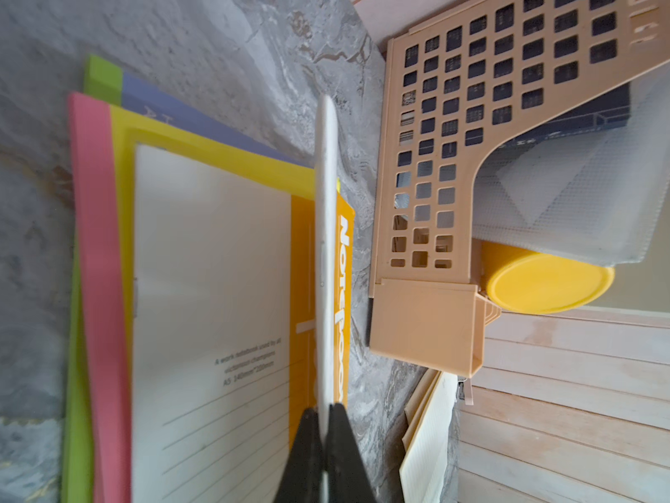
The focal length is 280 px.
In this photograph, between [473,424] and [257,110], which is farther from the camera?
[473,424]

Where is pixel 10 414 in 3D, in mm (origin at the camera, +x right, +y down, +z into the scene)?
(-100, 47, 81)

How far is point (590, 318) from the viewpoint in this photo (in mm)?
653

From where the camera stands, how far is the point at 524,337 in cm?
71.0

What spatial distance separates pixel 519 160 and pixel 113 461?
326 mm

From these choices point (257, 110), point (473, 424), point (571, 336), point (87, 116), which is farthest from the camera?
point (473, 424)

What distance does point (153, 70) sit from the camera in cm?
11.8

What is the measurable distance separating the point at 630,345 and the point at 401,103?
2.351ft

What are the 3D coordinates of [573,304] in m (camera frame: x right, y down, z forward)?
(0.227, 0.048, 0.277)

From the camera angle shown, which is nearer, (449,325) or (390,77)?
(449,325)

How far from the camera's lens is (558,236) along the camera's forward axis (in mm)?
228

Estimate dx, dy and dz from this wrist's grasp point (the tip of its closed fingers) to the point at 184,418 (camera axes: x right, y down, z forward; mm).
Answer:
(-52, 6, 7)

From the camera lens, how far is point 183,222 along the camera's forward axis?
0.103 m

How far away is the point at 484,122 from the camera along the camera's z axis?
25.3 cm

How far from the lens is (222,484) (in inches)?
4.47

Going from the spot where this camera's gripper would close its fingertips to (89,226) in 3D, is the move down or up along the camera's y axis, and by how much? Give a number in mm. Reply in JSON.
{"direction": "up", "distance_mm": 60}

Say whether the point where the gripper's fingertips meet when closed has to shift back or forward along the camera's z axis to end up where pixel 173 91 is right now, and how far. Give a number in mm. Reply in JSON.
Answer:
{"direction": "forward", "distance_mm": 30}

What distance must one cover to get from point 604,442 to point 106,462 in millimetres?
889

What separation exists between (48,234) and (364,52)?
283 mm

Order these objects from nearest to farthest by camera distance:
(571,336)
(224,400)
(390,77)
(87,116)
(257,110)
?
(87,116) → (224,400) → (257,110) → (390,77) → (571,336)

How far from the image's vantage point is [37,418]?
0.086 meters

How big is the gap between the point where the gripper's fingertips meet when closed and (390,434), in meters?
0.287

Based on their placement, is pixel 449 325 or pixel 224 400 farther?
pixel 449 325

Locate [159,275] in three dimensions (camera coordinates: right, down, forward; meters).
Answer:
(-0.062, 0.008, 0.097)

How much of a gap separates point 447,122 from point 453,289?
14.7 cm

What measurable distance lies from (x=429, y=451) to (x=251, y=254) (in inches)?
16.08

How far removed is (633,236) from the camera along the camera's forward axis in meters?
0.196
